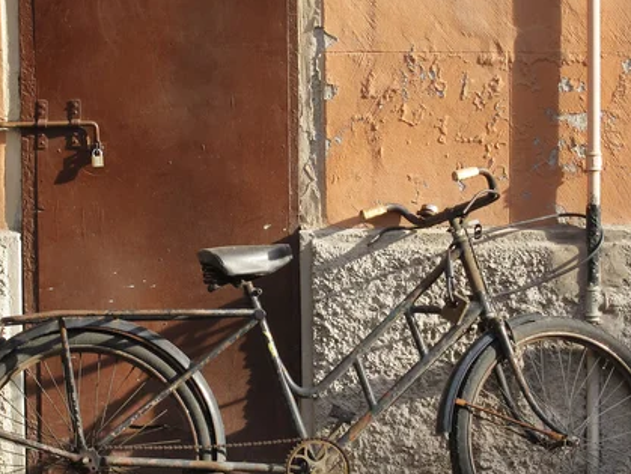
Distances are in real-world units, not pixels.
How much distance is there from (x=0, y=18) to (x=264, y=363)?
1663 millimetres

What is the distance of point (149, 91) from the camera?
523 centimetres

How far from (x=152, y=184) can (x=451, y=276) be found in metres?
1.21

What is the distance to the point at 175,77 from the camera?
17.2ft

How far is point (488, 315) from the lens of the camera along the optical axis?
16.2ft

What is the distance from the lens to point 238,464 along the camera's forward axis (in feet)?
16.0

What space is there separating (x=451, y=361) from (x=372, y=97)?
107 cm

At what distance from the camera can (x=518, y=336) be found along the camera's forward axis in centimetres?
497

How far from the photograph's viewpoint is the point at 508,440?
5.30 m

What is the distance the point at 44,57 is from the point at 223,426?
1.56m

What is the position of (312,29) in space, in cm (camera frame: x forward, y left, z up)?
(528, 1, 80)

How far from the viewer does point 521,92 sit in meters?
5.31

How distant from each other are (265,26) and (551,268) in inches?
56.6

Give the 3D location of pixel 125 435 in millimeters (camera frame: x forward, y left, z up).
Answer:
(5243, 732, -766)

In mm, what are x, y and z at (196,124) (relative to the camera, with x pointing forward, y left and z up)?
(5239, 455, 432)

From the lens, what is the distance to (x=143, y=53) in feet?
17.1

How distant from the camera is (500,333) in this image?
4.93 metres

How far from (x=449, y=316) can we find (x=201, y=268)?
0.97 meters
